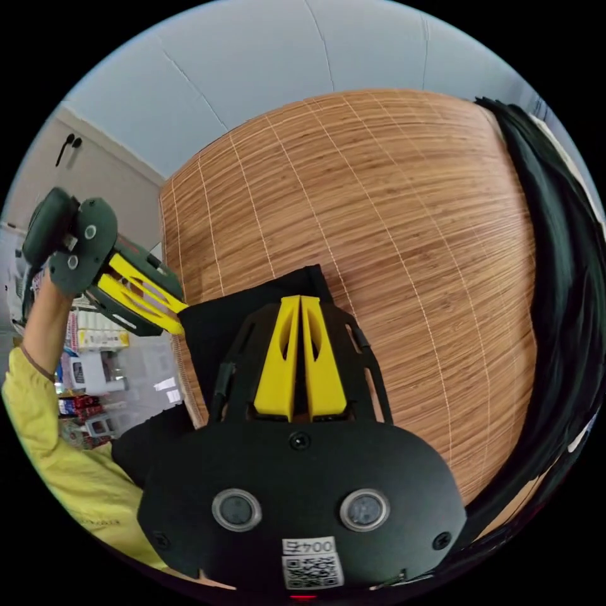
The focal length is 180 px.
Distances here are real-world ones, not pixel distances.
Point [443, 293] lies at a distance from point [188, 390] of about 34.7 cm.
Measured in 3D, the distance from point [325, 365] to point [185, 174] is 37.7 cm.
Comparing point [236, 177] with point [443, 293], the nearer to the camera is point [443, 293].
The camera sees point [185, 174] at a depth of 21.9 cm.
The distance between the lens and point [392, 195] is 16.5 cm.
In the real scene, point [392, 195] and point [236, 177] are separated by 21.2 cm, point to point.
